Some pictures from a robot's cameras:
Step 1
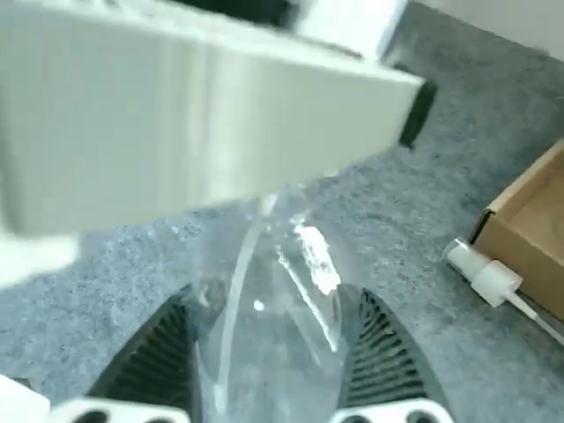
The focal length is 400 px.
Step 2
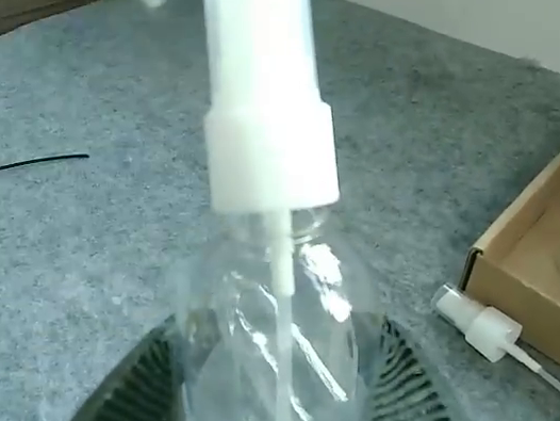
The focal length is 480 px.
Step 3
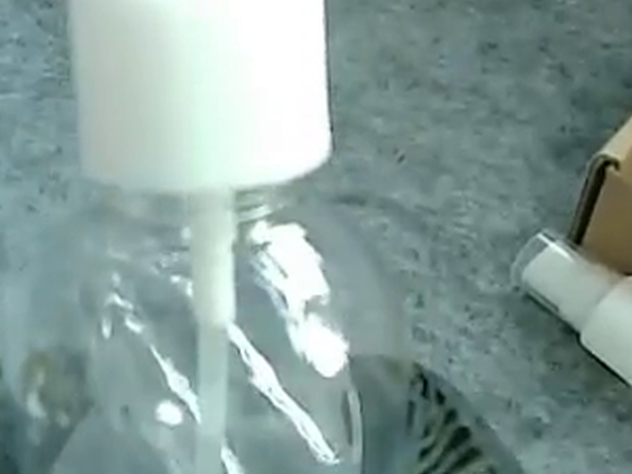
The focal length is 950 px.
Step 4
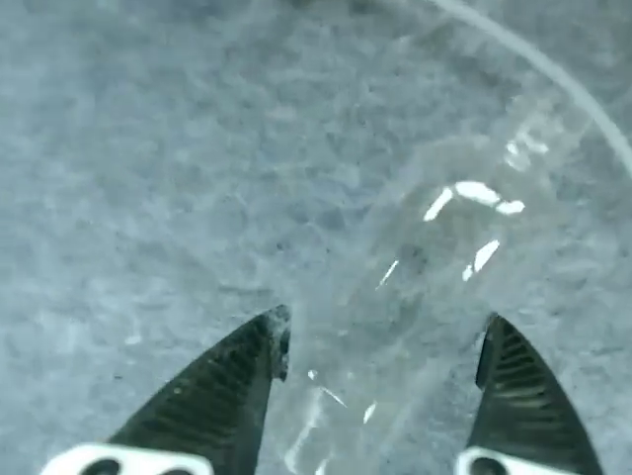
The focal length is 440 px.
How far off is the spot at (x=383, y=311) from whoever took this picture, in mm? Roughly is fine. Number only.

143

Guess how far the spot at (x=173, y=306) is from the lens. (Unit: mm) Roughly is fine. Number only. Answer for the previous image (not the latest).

108

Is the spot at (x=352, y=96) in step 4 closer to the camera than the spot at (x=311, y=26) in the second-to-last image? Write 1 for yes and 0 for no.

0

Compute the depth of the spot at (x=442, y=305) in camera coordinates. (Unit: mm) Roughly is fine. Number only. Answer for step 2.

245

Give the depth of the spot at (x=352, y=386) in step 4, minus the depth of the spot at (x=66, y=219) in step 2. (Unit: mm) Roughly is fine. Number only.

-179

